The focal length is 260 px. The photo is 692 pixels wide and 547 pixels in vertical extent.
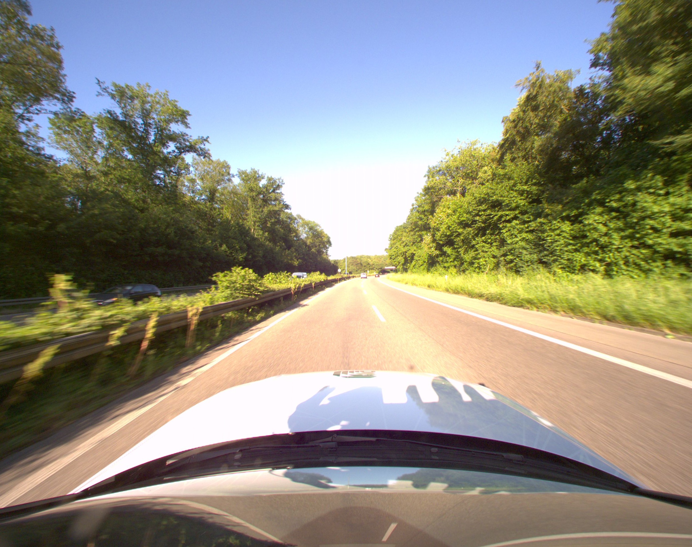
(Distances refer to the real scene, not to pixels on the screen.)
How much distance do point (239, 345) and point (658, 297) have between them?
11.5 m

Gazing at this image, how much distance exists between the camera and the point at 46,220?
17.7m

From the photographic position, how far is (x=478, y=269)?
2364 centimetres

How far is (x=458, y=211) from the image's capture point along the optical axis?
982 inches

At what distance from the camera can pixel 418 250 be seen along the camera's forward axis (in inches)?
2023

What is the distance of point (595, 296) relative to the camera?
8563mm

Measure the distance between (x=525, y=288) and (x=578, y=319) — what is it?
16.0 ft

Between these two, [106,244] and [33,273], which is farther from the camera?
[106,244]

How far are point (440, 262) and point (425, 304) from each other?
23406 mm

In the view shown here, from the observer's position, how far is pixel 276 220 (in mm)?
61639

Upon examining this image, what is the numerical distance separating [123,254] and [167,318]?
25.7 meters

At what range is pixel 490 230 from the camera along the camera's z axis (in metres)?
22.3

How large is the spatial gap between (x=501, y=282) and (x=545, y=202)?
212 inches

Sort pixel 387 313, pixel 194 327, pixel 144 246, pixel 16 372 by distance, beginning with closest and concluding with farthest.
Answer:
1. pixel 16 372
2. pixel 194 327
3. pixel 387 313
4. pixel 144 246

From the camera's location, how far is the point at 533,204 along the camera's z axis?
63.3ft

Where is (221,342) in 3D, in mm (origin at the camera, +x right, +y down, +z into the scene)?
(-2906, 1570, 5811)

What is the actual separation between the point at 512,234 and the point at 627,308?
1402 cm

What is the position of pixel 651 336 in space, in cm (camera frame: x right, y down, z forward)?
(727, 155, 626)

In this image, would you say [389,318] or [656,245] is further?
[656,245]

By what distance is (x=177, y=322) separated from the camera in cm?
529

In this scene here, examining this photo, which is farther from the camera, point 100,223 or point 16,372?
point 100,223

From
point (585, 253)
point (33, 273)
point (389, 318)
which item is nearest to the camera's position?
point (389, 318)

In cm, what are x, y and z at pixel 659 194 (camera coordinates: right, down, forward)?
(1273, -315, 1069)
